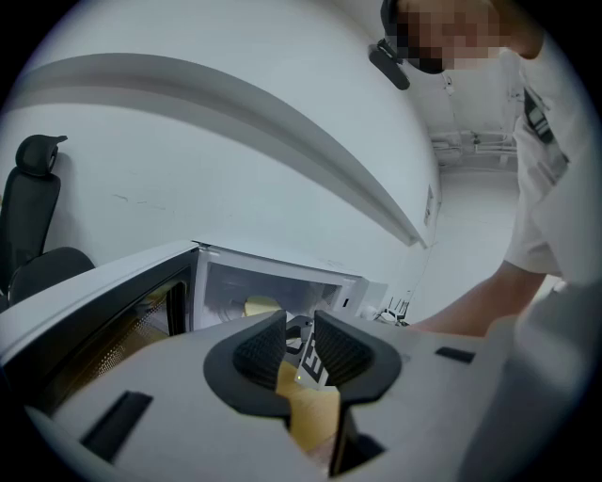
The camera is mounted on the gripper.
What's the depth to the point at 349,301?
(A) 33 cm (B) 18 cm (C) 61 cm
(A)
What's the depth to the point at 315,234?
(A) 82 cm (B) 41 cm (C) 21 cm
(A)
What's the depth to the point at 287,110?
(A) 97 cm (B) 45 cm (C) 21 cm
(B)
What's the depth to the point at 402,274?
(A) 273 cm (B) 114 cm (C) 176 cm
(C)
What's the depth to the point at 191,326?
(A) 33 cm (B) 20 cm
(B)
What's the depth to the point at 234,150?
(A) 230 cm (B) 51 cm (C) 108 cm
(B)
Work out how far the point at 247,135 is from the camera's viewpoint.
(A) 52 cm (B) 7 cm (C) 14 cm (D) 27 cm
(A)
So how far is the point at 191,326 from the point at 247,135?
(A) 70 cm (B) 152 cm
(A)
